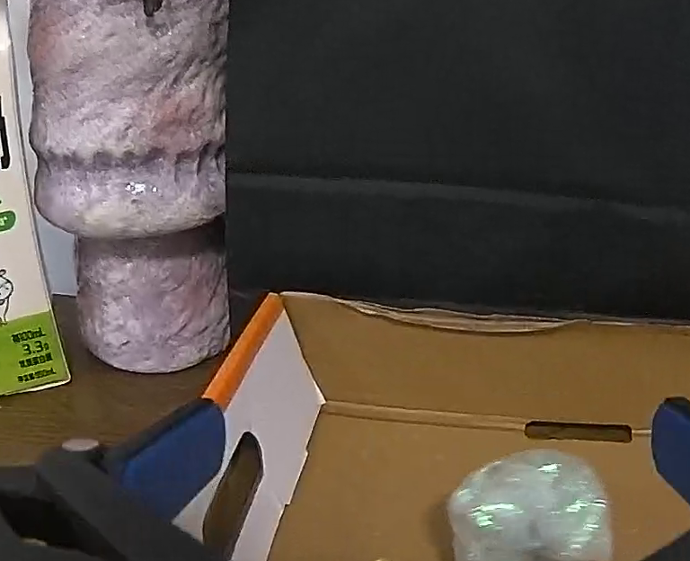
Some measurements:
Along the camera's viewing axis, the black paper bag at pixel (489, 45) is 0.290 metres out.
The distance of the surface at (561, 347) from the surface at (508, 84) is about 0.131 metres.
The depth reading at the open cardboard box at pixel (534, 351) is 0.324 metres.
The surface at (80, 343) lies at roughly 0.422 metres from the camera.
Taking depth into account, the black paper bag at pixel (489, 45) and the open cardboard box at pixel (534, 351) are 0.151 metres apart.
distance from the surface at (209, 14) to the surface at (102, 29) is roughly 0.056 metres
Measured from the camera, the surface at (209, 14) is 0.318 metres away.
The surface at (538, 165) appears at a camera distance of 0.308 metres.
